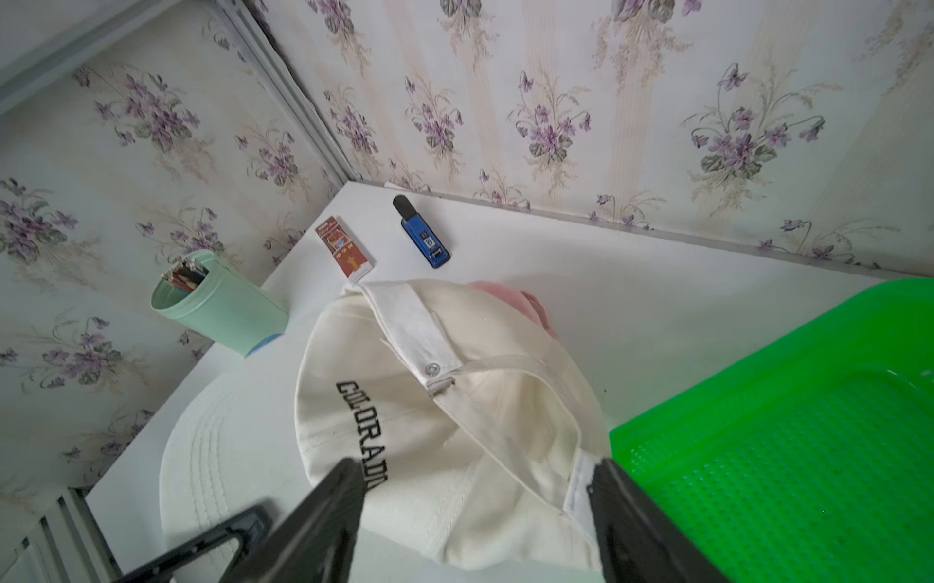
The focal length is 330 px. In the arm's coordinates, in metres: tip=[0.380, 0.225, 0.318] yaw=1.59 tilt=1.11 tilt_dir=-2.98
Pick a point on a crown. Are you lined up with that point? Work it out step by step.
Crown: at (429, 429)
Spot straight below the gripper: (553, 524)
Offset right in the picture: about -0.057 m
Offset up in the picture: about 0.040 m
Picture right, in the arm's axes = (cos(yaw), sin(yaw)) = (cos(1.59), sin(1.59)) = (-0.019, 1.000)
Picture up, in the arm's axes = (-sin(yaw), cos(yaw)) = (-1.000, -0.019)
Move = offset right * picture right + offset up * picture up = -0.057 * (-0.019, 1.000) + 0.040 * (-1.000, -0.019) = (-0.039, -0.058) m
Target = tip + move = (0.380, 0.225) + (-0.039, -0.058) = (0.341, 0.167) m
Distance to move = sqrt((-0.039)^2 + (-0.058)^2) = 0.070 m
Lined up (within 0.02 m)? 0.070 >= 0.02, so no
